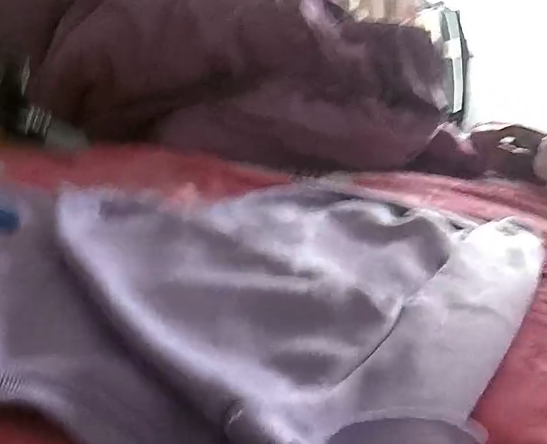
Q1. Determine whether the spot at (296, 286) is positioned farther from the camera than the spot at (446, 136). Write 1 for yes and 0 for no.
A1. 0

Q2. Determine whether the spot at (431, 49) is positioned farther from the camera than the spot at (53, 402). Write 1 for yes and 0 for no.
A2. 1

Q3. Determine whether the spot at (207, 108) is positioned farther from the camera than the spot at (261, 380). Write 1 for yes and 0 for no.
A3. 1

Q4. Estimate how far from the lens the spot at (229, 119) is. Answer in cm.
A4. 85.2 cm

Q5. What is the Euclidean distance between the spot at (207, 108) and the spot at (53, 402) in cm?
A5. 72.1 cm

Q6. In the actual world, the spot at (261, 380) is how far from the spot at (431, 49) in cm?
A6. 86.5 cm

